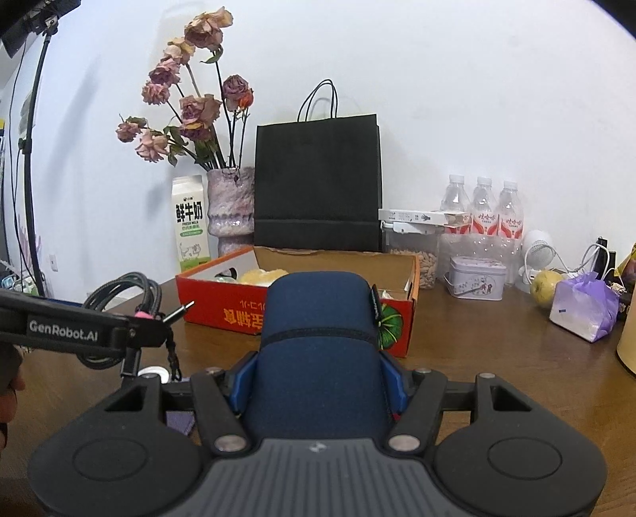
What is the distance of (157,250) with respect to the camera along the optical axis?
0.835m

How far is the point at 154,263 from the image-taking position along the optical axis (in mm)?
855

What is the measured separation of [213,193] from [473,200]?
1.813 ft

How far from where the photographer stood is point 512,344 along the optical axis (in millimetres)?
326

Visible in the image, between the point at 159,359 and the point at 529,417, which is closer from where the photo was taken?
the point at 529,417

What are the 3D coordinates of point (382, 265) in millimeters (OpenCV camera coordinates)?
(114, -38, 518)

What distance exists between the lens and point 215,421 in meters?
0.064

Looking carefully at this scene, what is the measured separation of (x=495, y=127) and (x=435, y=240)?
0.310m

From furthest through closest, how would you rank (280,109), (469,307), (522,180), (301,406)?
(280,109) > (522,180) > (469,307) > (301,406)

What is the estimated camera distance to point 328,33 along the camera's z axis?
20.14 inches

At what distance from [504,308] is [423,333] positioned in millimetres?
198

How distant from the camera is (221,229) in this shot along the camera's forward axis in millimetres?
597

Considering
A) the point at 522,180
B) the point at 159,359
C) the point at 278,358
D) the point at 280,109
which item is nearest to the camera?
the point at 278,358

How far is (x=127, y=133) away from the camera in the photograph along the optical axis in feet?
1.738

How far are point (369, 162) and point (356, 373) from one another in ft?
1.498

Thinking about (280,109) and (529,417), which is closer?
(529,417)

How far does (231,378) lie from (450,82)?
2.267 ft

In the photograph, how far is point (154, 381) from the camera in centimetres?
7.8

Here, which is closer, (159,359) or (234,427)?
(234,427)

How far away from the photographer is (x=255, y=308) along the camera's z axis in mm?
360

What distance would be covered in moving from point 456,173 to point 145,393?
648 millimetres

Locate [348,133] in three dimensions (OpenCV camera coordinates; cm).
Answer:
(5.3, -27.8, 48.3)

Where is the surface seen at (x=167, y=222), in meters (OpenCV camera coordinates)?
(-0.454, -0.193, 0.792)
